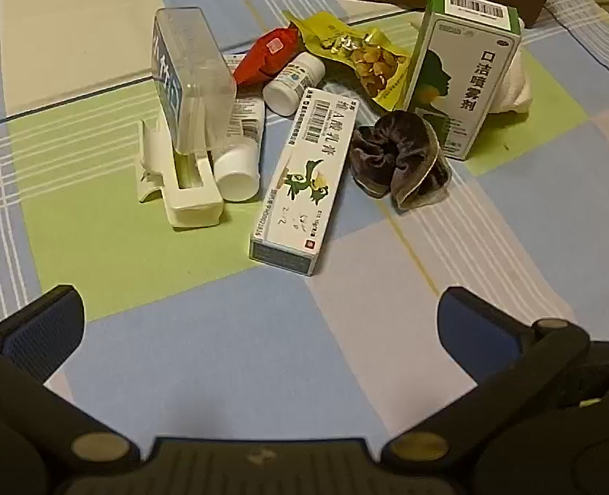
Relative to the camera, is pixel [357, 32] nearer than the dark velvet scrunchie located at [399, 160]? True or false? false
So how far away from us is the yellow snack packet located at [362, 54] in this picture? 39.4 cm
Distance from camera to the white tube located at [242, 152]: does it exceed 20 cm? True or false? true
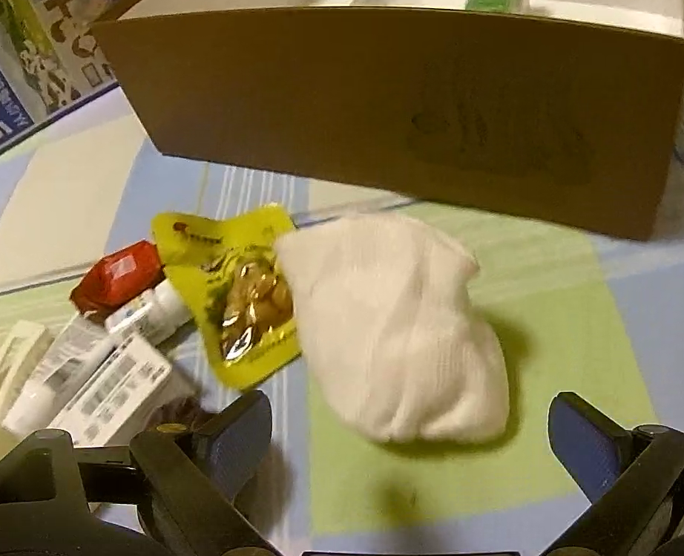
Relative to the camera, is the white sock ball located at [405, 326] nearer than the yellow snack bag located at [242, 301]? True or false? true
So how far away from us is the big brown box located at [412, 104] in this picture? 24.9 cm
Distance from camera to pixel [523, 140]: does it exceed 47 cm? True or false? false
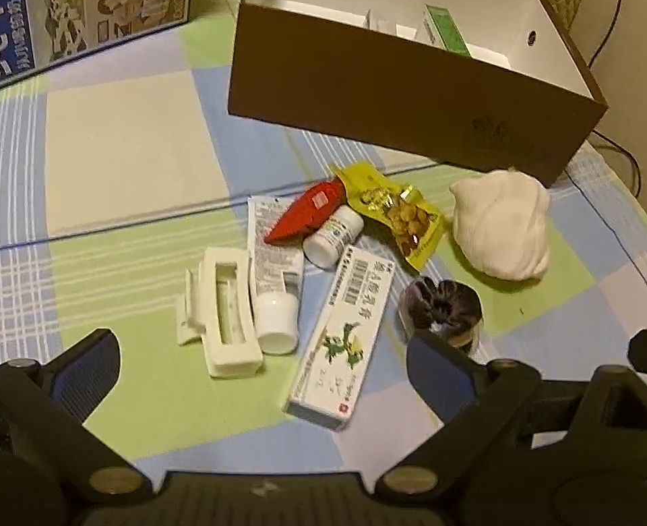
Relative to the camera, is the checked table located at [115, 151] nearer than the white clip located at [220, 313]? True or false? false
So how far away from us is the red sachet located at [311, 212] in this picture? 35.8 cm
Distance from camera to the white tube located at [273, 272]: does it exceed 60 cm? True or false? false
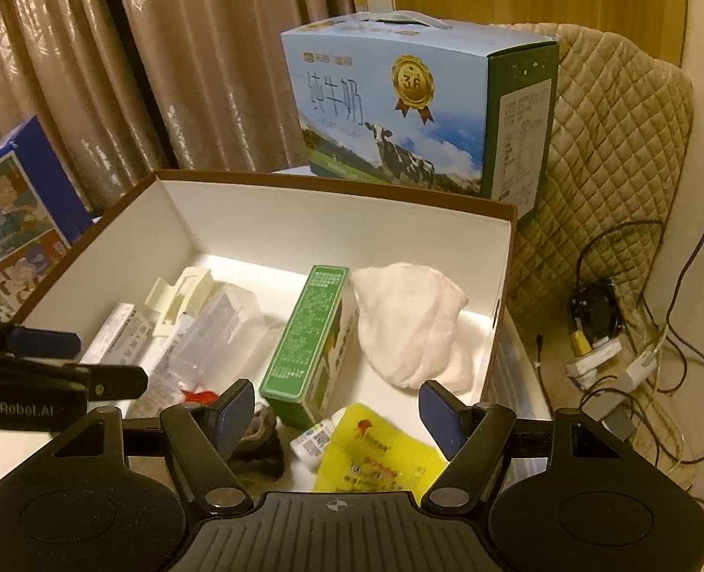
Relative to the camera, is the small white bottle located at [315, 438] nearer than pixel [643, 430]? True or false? true
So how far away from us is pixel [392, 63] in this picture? 28.1 cm
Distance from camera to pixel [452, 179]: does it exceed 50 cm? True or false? false
